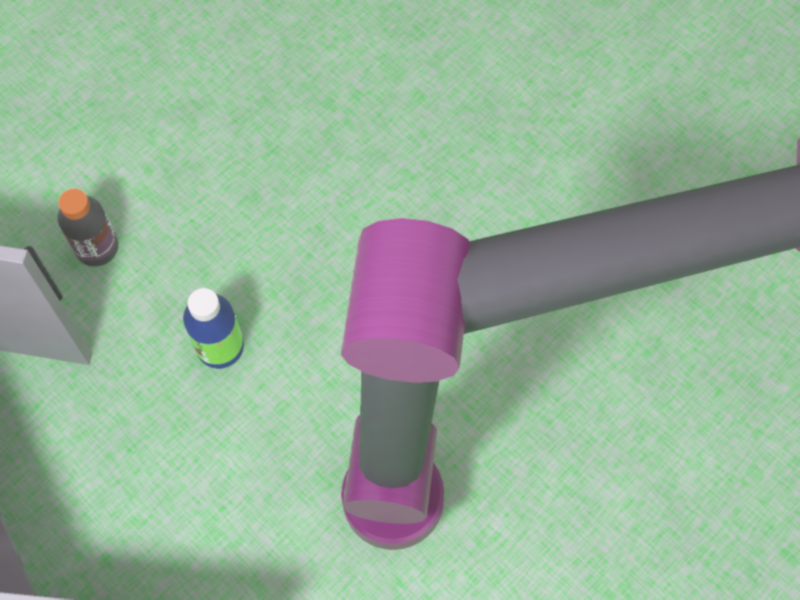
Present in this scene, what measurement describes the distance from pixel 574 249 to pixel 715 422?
564 mm

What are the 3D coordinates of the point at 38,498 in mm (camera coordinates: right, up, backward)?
(-375, -206, -1410)

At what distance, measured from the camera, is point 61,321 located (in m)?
1.35

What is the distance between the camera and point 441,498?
4.483ft

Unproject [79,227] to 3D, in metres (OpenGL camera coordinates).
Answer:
(-0.339, 0.077, -1.437)

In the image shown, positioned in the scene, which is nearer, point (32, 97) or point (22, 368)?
point (22, 368)

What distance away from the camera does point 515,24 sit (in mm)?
1630

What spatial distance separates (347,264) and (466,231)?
13.9cm

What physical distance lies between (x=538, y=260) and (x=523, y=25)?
0.77 meters

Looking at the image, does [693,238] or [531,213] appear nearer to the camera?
[693,238]

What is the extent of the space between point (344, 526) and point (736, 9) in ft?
2.56

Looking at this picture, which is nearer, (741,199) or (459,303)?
(459,303)

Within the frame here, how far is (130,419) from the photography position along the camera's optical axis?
4.731 ft

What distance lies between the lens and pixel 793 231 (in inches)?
39.37

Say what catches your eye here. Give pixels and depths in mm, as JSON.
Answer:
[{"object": "bottle", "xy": [87, 228], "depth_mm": 1440}]

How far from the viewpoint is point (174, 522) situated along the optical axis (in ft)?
4.58

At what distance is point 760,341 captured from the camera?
1.46 meters

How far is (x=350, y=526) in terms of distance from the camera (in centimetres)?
138.2
